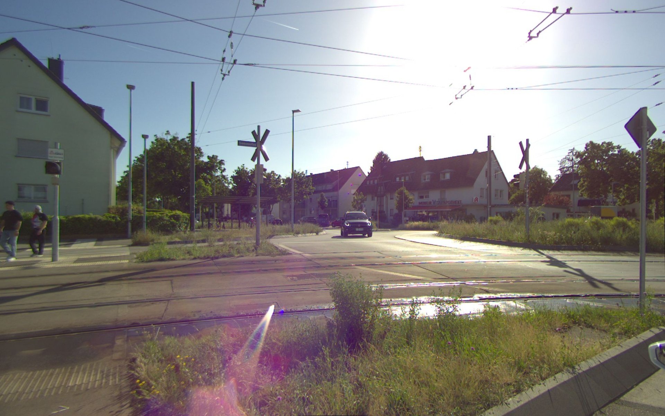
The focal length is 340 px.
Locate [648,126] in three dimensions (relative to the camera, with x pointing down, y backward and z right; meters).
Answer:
(-1.20, -5.04, 4.64)

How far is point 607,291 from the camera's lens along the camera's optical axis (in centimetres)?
658

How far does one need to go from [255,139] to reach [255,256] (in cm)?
466

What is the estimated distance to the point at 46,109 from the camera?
22.6 m

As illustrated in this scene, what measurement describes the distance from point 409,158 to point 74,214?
53.6 meters

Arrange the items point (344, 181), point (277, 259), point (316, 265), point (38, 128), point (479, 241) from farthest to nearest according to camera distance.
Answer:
1. point (344, 181)
2. point (38, 128)
3. point (479, 241)
4. point (277, 259)
5. point (316, 265)

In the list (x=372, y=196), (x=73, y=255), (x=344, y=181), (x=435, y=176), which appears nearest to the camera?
(x=73, y=255)

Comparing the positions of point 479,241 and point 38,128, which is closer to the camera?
point 479,241

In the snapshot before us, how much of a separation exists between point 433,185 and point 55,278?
4976 cm

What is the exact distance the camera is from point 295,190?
224 ft

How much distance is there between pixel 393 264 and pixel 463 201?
4090 cm

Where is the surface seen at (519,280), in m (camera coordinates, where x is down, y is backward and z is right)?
(1.47, -7.44, 4.02)

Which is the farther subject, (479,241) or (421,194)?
(421,194)

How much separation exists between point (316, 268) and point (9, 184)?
23.9m

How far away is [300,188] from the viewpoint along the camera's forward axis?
68.6 m

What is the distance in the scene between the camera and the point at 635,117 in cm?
492

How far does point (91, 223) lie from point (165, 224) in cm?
406

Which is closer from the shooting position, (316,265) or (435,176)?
(316,265)

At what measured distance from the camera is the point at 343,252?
1211 cm

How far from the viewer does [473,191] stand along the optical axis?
157 ft

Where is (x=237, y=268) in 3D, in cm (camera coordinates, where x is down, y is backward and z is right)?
(144, -875, -251)

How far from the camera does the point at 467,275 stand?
8.03m

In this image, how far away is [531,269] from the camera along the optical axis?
29.2 ft
